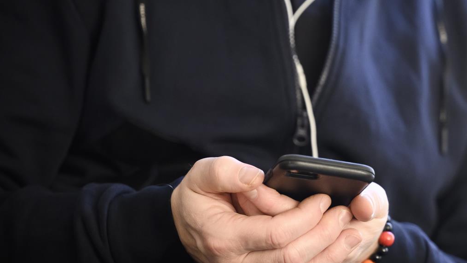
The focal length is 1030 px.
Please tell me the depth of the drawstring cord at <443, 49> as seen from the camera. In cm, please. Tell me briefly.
About 103.1 centimeters.

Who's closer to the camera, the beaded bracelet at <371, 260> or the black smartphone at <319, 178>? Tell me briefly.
Closer: the black smartphone

